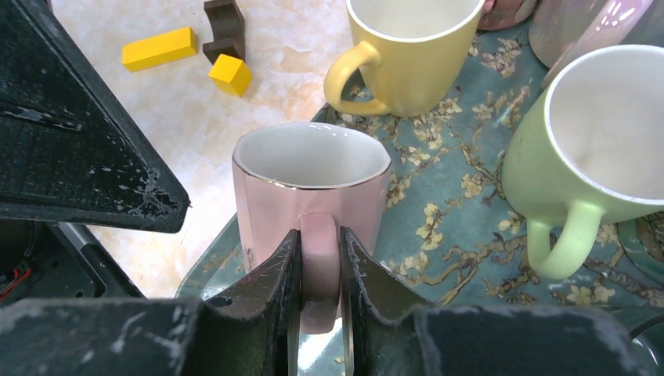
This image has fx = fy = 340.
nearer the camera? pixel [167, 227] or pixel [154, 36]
pixel [167, 227]

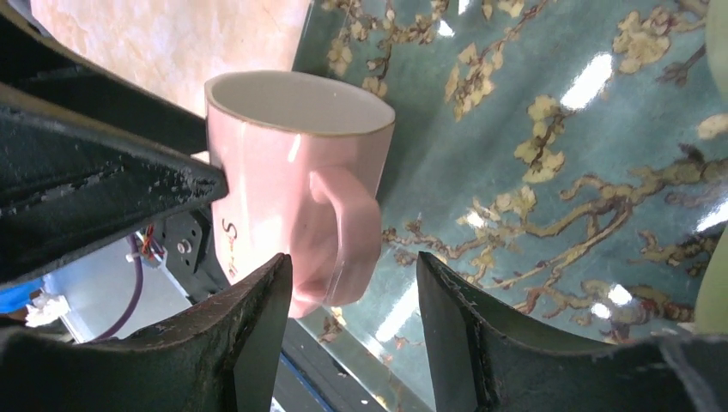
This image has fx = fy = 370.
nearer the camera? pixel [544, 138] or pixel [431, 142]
pixel [544, 138]

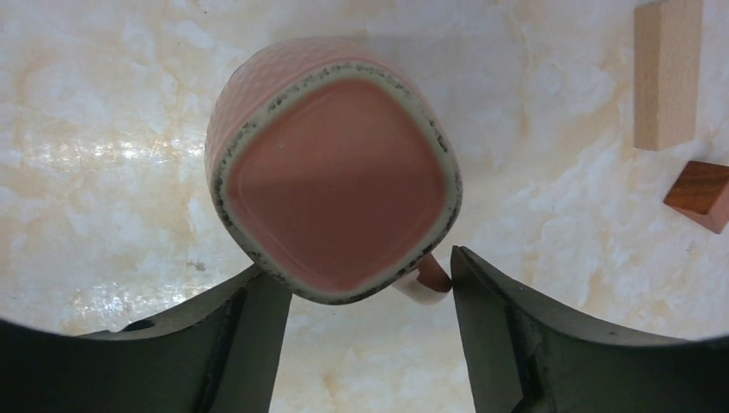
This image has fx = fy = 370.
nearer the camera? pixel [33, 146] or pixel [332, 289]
pixel [332, 289]

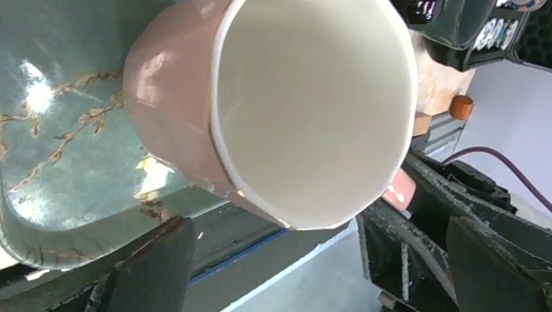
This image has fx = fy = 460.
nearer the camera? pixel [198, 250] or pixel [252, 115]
pixel [252, 115]

